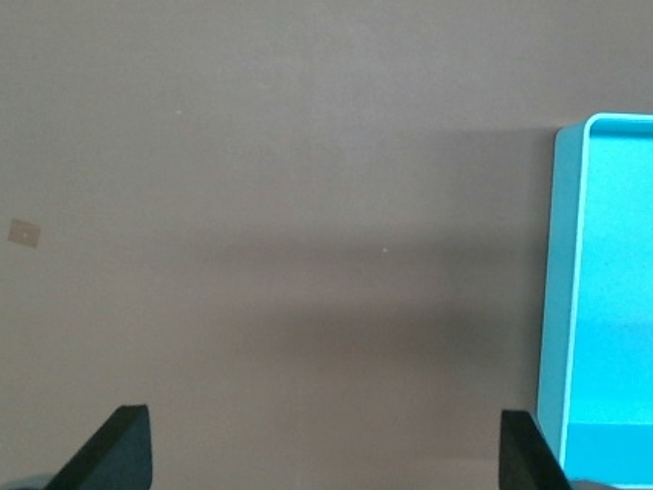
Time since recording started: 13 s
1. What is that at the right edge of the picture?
It's a bright blue tray or bin, partly cut off by the edge of the photo.
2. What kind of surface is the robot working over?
It's a plain, smooth, greyish-brown surface.
3. Which of the point at (460,486) and the empty bin @ (558,298) is at the greater distance from the camera? Tell me briefly.
The point at (460,486) is further away.
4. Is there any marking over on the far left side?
Yes, there's a small brownish, roughly square patch there.
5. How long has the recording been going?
It has been going for 13 seconds.
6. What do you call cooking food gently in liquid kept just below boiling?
Simmering
